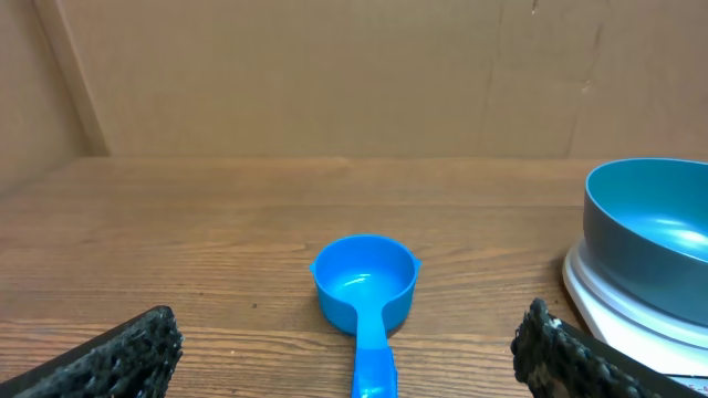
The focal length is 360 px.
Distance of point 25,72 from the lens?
roughly 55.6 centimeters
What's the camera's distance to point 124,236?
roughly 43.5 centimeters
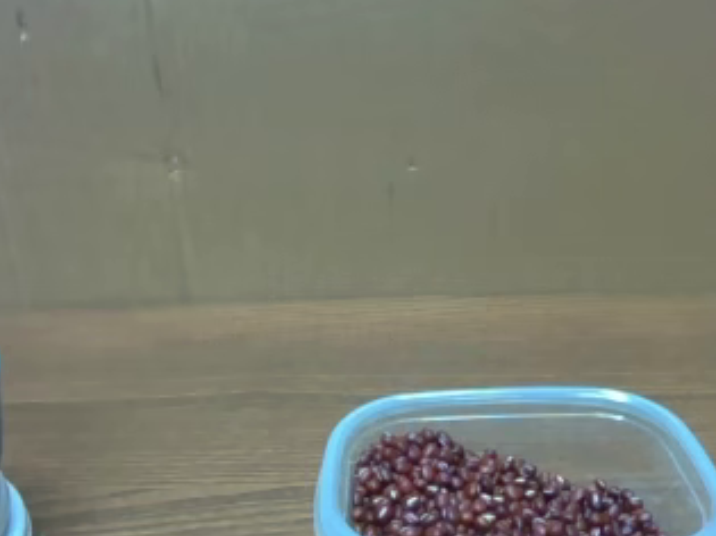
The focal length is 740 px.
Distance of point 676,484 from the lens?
roughly 30.0 centimeters
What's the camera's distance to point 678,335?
roughly 54.6 centimeters
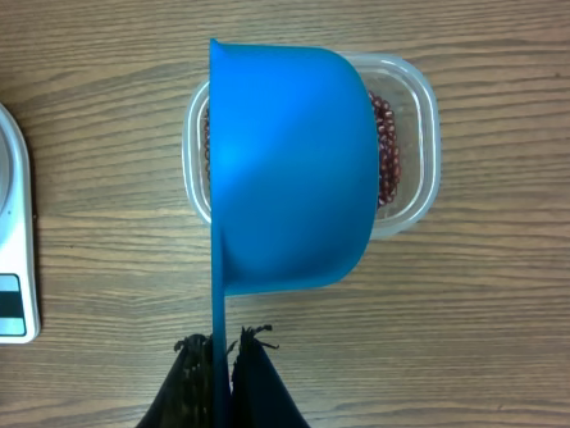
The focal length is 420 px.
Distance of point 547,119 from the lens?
roughly 34.1 centimeters
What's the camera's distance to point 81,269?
roughly 33.7 centimeters
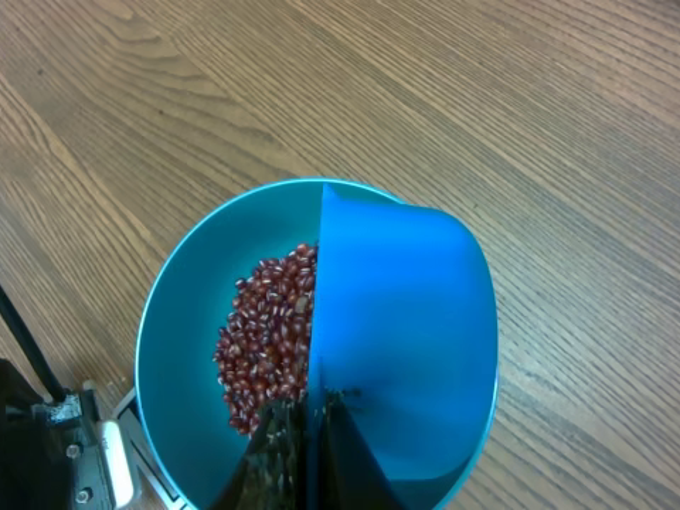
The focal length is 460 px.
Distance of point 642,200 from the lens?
roughly 29.7 centimeters
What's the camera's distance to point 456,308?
roughly 10.5 centimeters
